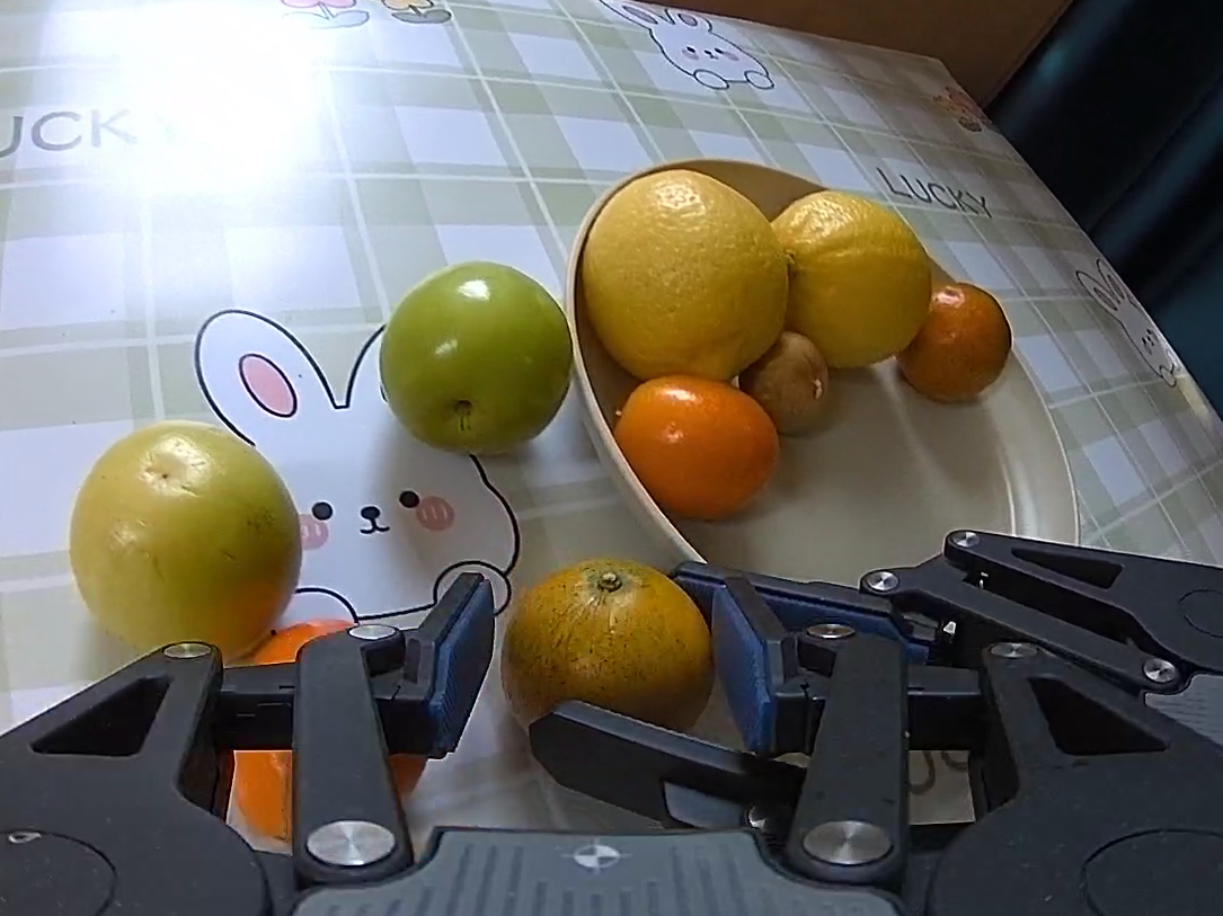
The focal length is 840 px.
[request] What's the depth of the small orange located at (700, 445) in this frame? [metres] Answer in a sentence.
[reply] Measured from the camera, the small orange located at (700, 445) is 0.196 metres away.
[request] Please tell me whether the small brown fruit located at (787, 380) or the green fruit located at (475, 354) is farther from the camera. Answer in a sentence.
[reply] Comparing the small brown fruit located at (787, 380) with the green fruit located at (475, 354), the object at greater depth is the small brown fruit.
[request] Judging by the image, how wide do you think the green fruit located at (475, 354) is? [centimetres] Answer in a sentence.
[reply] The real width of the green fruit located at (475, 354) is roughly 4.3 centimetres.
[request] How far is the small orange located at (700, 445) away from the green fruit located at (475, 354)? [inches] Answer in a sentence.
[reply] In the real scene, the small orange located at (700, 445) and the green fruit located at (475, 354) are separated by 2.3 inches, point to point.
